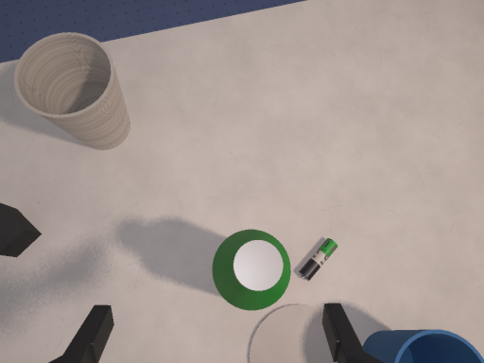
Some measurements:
> if the hand moves 50 cm straight ahead, does it still fall short of the cup at pixel x=74, y=86
no
> vertical gripper-frame offset to the cup at pixel x=74, y=86?
Should be 5.3 cm up.
> Quick one: fingertip distance to the battery?
The battery is 25.2 cm away.
> up or down, end-effector frame, gripper line to the coaster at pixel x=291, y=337, how far
The coaster is 18.2 cm down.
> How far does the hand need to go straight ahead to be even with the bottle?
6.3 cm more.
> Is the coaster to the gripper's left or to its right?
I'd say right.
> Closer to the TCP: the spot at pixel x=3, y=288 or the spot at pixel x=177, y=43?
The spot at pixel x=3, y=288 is closer.
